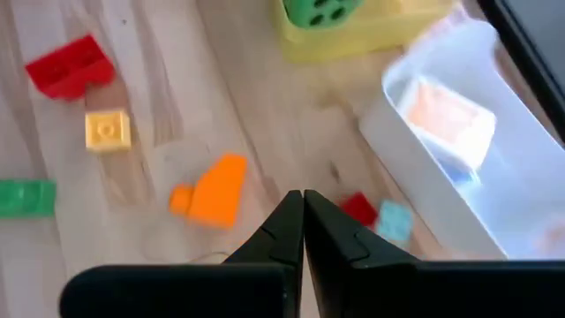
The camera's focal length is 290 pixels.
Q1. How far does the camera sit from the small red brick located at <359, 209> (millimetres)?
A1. 265 millimetres or so.

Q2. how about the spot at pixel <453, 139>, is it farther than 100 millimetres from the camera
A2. yes

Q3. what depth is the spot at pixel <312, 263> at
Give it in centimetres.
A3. Somewhere near 9.1 centimetres.

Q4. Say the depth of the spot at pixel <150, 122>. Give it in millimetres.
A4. The camera is 287 millimetres from the spot at pixel <150, 122>.

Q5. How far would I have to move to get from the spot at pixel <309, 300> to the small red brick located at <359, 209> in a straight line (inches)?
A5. It's about 3.7 inches.

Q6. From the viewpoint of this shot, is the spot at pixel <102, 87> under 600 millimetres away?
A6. yes

